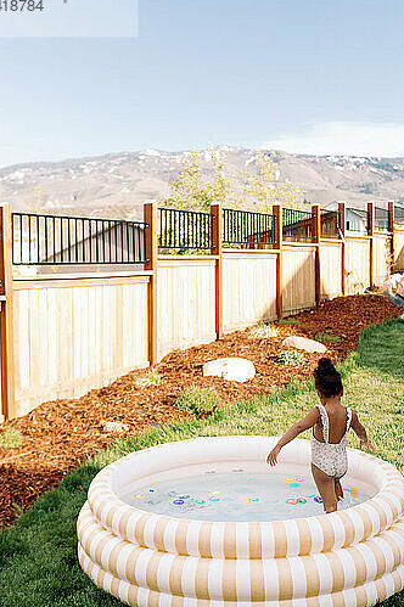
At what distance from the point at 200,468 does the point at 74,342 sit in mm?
2980

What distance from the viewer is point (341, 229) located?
15.7 m

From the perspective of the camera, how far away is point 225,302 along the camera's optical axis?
10.8m

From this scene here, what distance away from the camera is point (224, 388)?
7.62m

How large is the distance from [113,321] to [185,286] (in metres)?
1.82

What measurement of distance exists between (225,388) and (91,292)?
202cm

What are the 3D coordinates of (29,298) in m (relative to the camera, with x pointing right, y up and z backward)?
(-1.88, 0.05, -6.83)

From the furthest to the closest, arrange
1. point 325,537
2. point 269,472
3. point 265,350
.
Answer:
point 265,350
point 269,472
point 325,537

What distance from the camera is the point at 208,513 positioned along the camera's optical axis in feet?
14.6

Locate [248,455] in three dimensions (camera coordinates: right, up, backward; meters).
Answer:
(0.38, -1.25, -5.13)

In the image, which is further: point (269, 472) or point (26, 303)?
point (26, 303)

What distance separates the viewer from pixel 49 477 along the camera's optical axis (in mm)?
5253

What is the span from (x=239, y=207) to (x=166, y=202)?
13.8ft

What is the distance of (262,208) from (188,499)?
99.7ft

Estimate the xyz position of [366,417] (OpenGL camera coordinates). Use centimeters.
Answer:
(174, -121, -660)

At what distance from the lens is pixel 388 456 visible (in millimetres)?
5420

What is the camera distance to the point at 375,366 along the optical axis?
8870 millimetres

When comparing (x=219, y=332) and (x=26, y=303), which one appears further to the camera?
(x=219, y=332)

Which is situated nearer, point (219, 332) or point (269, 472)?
point (269, 472)

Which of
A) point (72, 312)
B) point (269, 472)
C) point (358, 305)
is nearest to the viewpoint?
point (269, 472)

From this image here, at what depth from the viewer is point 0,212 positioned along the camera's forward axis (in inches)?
258

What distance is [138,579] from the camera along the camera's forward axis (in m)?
3.20

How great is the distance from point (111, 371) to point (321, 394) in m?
4.73
